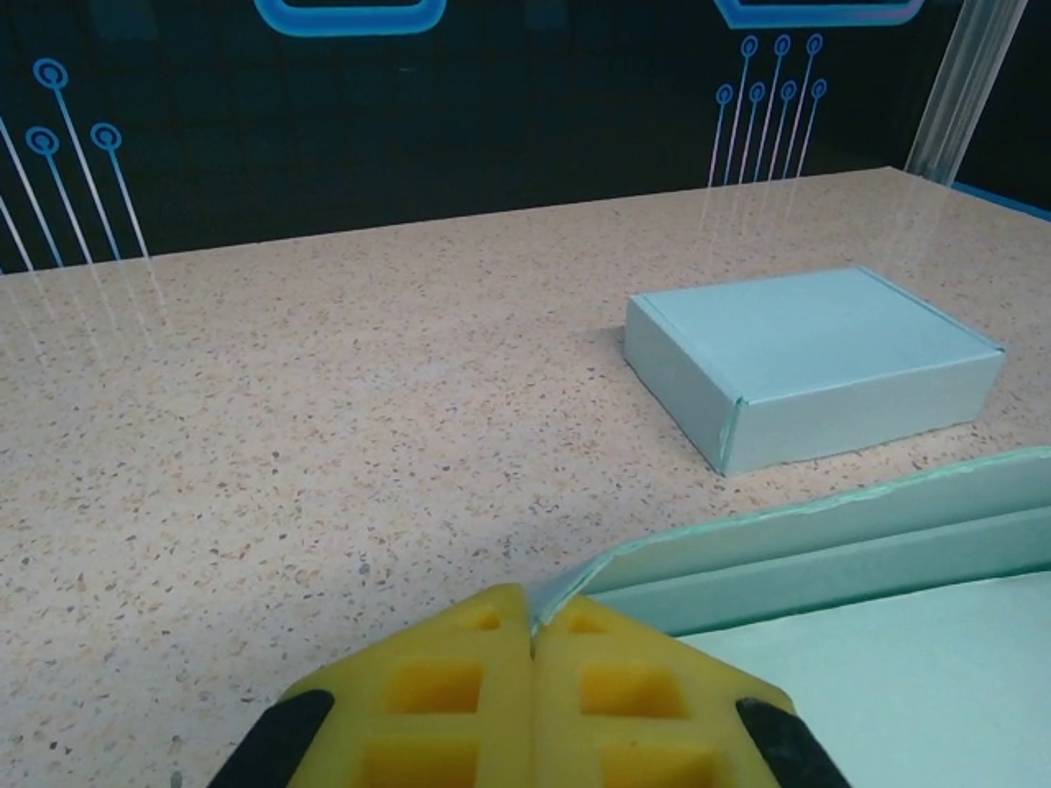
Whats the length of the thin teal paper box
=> 168mm
